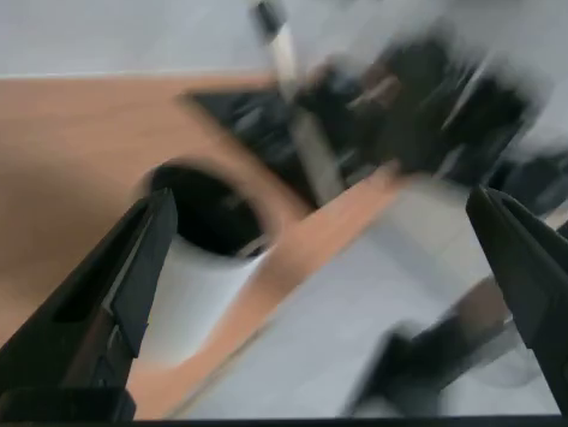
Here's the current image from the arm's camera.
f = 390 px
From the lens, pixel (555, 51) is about 170.5 cm away.
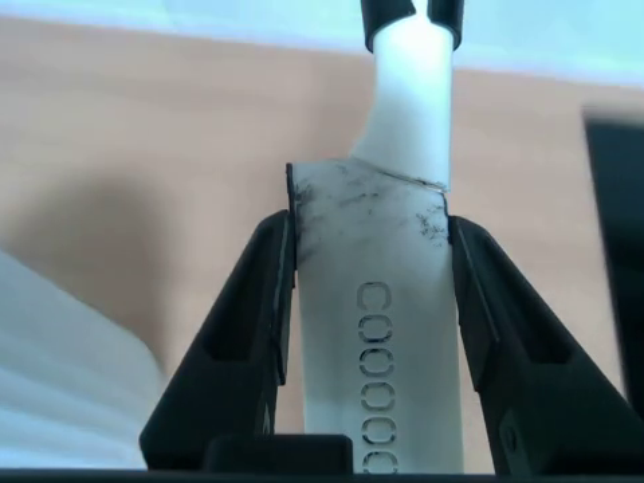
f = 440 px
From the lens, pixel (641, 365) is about 35.1 cm away.
